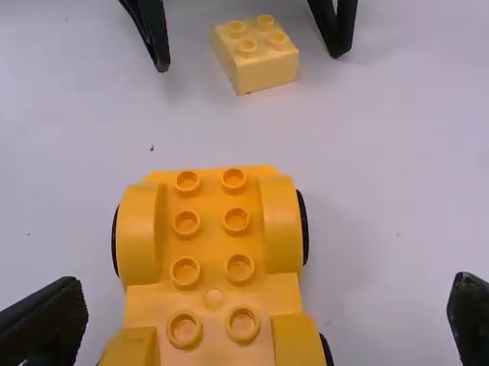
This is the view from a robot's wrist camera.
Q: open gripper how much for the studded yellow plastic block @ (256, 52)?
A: Looks like 3.8 cm.
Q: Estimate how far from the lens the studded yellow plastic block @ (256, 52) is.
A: It's about 18.3 cm away.
